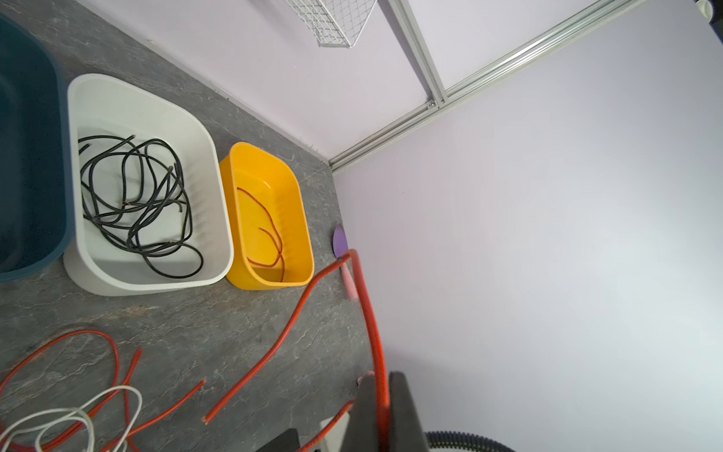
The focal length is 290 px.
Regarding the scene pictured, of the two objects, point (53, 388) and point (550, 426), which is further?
point (550, 426)

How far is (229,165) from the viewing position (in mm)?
474

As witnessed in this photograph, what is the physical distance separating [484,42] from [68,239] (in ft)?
2.672

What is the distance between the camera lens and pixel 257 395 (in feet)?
1.452

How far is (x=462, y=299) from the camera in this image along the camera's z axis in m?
0.731

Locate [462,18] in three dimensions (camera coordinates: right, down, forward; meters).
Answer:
(0.219, -0.419, 0.616)

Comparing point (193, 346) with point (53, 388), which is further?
point (193, 346)

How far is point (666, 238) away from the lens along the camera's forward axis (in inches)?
21.87

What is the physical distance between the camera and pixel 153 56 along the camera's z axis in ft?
1.647

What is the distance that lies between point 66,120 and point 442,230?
2.344 ft

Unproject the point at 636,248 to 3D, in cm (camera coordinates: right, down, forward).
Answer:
(58.1, 4.4, 57.6)

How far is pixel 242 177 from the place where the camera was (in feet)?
1.864

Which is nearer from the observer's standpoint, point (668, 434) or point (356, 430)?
point (356, 430)

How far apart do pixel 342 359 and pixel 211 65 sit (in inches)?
24.79

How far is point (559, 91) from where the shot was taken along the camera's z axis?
2.272 feet

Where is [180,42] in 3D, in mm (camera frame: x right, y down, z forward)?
(-325, -310, 542)

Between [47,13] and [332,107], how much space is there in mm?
503

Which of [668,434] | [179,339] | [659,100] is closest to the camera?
[179,339]

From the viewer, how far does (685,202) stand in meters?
0.549

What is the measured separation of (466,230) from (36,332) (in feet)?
2.465

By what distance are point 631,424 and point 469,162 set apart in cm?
63.0

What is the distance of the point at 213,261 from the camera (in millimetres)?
418

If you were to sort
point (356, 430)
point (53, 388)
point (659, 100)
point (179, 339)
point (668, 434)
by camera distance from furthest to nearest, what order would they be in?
point (659, 100) → point (668, 434) → point (179, 339) → point (53, 388) → point (356, 430)
